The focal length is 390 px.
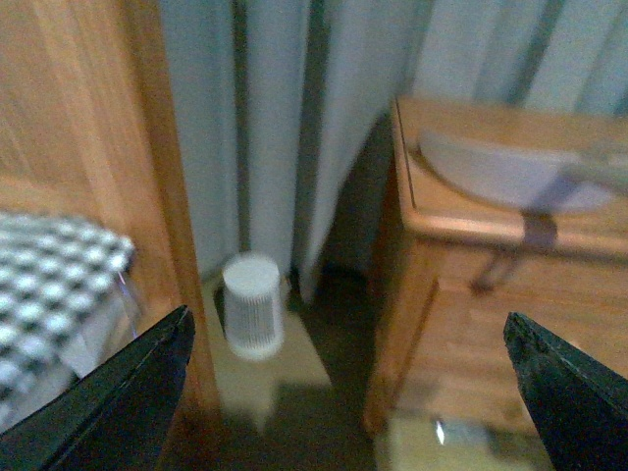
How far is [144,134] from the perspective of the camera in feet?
0.940

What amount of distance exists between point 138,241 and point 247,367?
52.3cm

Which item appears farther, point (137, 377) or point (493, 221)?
point (493, 221)

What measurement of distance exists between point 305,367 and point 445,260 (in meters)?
0.486

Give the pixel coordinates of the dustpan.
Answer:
(510, 172)

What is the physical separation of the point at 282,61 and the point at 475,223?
43.1cm

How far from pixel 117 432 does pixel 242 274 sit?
774 mm

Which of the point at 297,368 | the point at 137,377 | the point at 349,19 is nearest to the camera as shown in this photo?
the point at 137,377

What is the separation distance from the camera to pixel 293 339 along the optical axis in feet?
2.862

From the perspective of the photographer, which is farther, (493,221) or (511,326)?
(493,221)

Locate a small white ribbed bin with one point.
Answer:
(252, 304)

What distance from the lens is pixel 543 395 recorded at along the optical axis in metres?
0.086

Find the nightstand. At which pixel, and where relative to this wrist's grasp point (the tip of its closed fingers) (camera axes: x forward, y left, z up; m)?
[461,334], offset (0.368, -0.170, -0.091)

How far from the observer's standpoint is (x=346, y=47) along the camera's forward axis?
0.614 meters

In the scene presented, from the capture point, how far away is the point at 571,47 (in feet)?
1.930

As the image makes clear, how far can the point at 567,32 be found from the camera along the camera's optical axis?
578 millimetres

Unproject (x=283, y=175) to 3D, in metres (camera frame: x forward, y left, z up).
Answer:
(0.775, 0.059, 0.130)

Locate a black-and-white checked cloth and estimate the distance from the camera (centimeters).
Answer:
(50, 285), 28.6 centimeters

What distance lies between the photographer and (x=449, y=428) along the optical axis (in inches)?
24.76

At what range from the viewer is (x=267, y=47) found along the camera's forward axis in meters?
0.629

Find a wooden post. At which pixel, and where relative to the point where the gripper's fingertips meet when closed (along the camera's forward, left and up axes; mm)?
(148, 166), offset (199, 135, 79)

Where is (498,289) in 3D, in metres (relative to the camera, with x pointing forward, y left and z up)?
(0.423, -0.202, -0.053)
